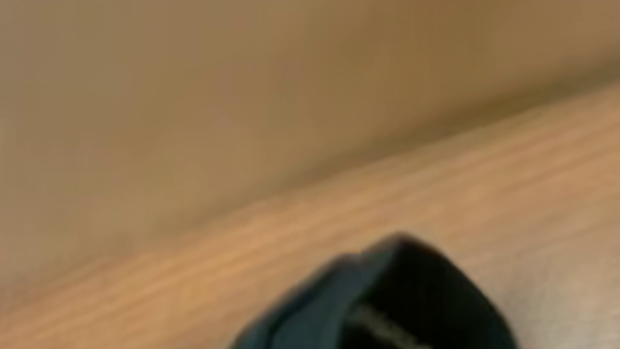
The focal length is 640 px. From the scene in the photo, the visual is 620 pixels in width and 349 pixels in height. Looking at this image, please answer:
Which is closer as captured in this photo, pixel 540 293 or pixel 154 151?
pixel 540 293

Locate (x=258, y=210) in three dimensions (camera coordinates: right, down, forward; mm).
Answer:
(-25, 18, 313)

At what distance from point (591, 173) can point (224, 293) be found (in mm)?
171

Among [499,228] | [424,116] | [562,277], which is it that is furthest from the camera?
[424,116]

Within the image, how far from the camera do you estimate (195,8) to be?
208mm

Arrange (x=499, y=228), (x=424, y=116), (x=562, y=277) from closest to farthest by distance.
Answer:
(x=562, y=277), (x=499, y=228), (x=424, y=116)

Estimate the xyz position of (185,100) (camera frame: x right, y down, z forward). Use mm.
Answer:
(-46, -27, 244)

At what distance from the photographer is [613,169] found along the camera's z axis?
25.4cm

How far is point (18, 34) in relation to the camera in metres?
0.204

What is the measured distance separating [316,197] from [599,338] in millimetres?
140

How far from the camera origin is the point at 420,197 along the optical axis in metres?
0.283

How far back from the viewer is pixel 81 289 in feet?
1.090

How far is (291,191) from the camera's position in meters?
0.310

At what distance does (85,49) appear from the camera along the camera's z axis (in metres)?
0.214

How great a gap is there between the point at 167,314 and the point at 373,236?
4.17 inches

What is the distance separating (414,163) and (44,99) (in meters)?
0.155

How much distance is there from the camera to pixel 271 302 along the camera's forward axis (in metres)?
0.284

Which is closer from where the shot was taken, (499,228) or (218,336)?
(499,228)

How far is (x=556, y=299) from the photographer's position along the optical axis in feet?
0.776

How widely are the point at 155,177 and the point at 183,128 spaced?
0.036 metres

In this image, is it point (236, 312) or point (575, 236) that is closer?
point (575, 236)

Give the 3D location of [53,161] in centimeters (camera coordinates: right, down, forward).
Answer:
(-10.1, -0.4, 26.0)

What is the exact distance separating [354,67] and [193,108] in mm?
63
